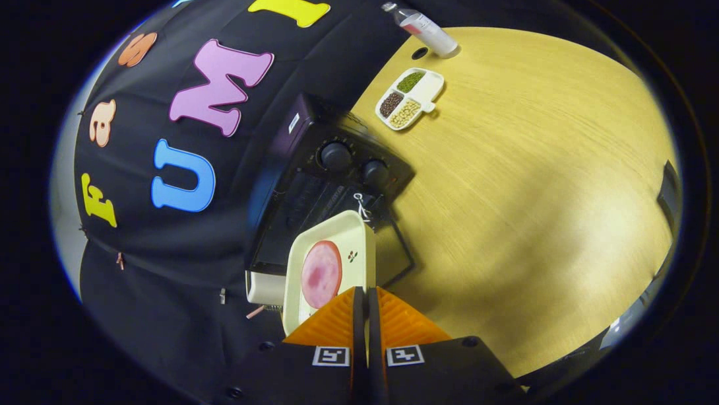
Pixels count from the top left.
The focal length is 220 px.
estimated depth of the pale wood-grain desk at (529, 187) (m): 0.19
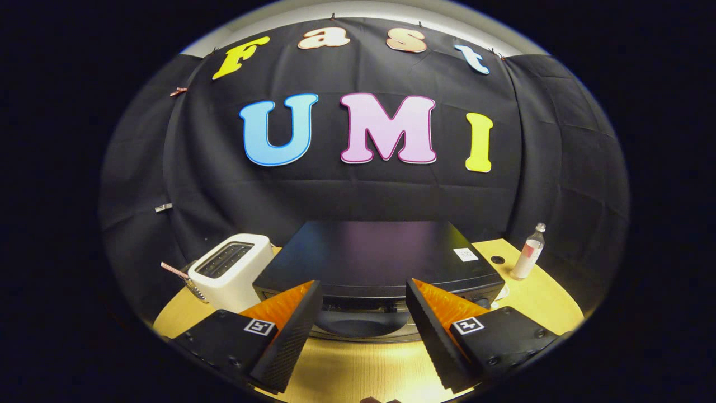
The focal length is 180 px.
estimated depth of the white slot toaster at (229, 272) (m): 0.23
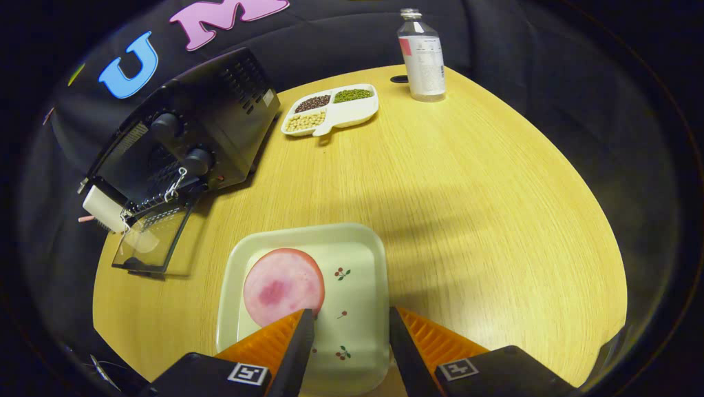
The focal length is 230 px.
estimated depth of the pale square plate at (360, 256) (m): 0.18
